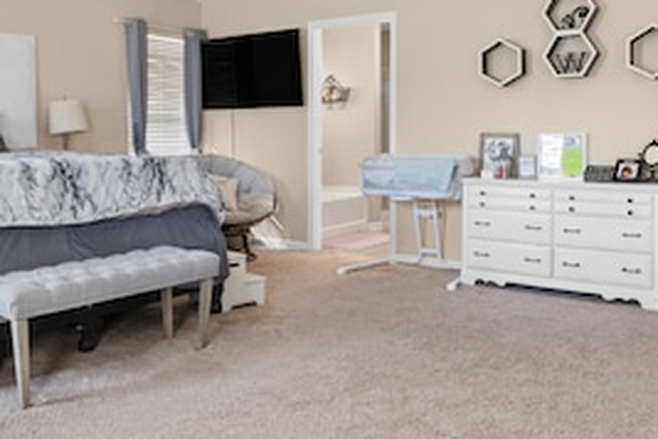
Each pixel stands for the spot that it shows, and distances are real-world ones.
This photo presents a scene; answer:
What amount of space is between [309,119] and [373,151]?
6.69ft

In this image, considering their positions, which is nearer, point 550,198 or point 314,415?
point 314,415

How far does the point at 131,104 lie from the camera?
627cm

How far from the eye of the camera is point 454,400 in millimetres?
3099

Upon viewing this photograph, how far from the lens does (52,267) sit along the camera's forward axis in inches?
130

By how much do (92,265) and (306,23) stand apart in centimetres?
375

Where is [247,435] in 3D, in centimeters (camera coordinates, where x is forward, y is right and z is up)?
(269, -30, -75)

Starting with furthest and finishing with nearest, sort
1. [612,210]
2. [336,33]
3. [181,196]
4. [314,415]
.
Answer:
1. [336,33]
2. [612,210]
3. [181,196]
4. [314,415]

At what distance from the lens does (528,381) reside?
3.37 metres

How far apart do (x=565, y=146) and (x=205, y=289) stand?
2.94m

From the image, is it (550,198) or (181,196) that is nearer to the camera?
(181,196)

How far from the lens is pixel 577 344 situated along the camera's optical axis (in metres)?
3.95

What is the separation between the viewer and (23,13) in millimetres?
5377

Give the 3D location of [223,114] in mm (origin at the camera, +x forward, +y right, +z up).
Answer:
(7056, -1051, 1040)

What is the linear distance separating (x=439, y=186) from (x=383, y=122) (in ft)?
10.1

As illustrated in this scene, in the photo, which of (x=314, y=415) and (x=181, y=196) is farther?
(x=181, y=196)

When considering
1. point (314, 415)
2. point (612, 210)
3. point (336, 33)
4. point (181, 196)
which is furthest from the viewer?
point (336, 33)

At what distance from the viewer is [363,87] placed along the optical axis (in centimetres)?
852

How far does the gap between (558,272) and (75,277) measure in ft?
10.6

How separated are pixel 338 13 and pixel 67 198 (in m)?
3.55

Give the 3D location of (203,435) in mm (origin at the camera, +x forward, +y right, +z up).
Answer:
(2677, -456, -751)

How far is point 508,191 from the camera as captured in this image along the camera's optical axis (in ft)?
16.9

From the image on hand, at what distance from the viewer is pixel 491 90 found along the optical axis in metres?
5.58
